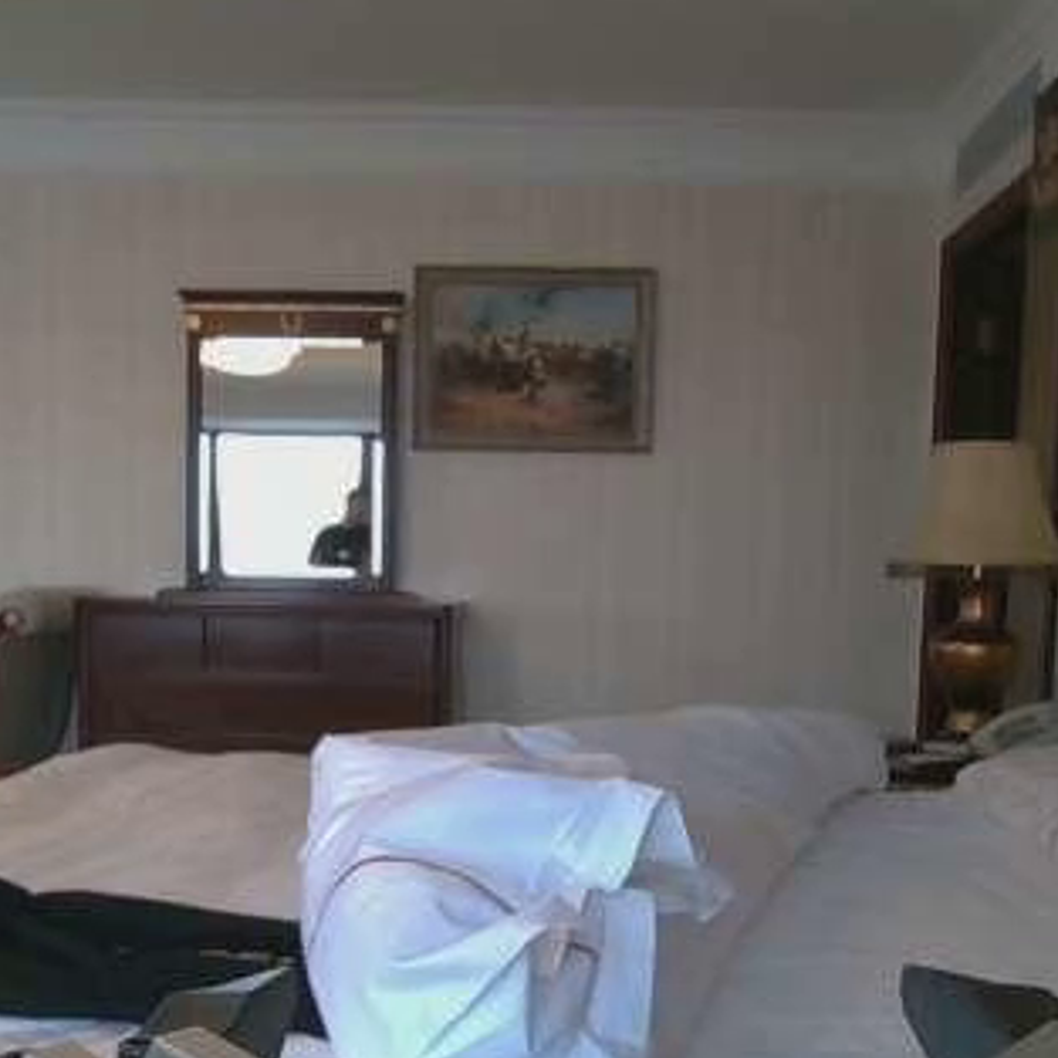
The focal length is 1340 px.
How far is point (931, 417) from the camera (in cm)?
434.9
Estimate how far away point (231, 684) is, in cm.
401.0
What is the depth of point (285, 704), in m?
4.01
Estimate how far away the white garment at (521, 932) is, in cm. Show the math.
True span ≈ 26.3 cm
Edges: (300, 917), (654, 942)
Span in the image = √((654 - 300)² + (942 - 917)²) = 355 px
Depth = focal length × true span / span in the image = 1340 × 26.3 / 355 = 99.3 cm
